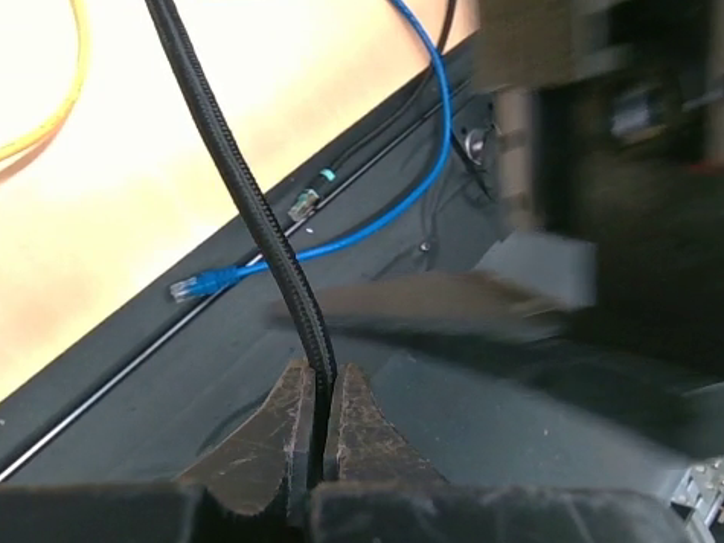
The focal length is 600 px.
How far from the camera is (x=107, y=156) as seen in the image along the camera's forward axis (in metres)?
0.355

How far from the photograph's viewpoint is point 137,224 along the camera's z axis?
0.363m

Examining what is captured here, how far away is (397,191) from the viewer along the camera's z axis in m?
0.466

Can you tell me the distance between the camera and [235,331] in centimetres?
39.4

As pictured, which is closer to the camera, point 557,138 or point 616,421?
point 616,421

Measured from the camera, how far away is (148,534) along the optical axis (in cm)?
3.1

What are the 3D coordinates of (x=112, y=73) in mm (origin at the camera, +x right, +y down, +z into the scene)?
(-149, -117, 358)

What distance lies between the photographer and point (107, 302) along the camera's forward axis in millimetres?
351

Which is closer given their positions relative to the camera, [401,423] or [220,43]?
[220,43]

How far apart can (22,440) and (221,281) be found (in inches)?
5.80

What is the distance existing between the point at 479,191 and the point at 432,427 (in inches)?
7.87

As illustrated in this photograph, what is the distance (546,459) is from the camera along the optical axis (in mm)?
526

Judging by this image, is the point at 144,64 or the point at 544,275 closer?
the point at 144,64

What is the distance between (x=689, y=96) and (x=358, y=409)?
101 mm

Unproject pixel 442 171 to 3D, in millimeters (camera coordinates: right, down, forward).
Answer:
(65, -80, 488)

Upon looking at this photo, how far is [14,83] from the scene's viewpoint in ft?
1.085

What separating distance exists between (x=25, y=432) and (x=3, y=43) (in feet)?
0.707
